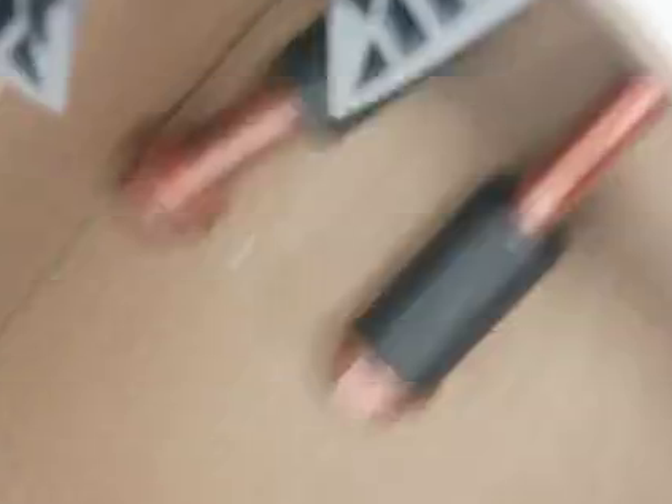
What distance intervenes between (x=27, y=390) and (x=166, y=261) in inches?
1.91

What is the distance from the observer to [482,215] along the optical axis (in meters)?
0.182

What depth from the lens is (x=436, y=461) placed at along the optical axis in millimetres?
200

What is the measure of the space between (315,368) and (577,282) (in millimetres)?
76

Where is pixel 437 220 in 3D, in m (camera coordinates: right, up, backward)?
(0.028, 0.009, -0.199)

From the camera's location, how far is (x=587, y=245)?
193mm

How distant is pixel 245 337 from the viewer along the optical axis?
206mm

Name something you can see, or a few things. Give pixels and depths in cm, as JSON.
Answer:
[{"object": "black sleeve", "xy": [451, 279], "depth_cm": 18.3}]

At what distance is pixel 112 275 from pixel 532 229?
116 mm

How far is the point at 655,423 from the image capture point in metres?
0.193

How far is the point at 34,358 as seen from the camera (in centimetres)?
20.4

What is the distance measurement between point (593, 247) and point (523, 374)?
0.131 ft

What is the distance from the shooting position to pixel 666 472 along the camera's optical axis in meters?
0.193

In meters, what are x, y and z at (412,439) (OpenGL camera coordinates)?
(0.021, -0.052, -0.201)

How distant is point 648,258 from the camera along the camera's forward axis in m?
0.185
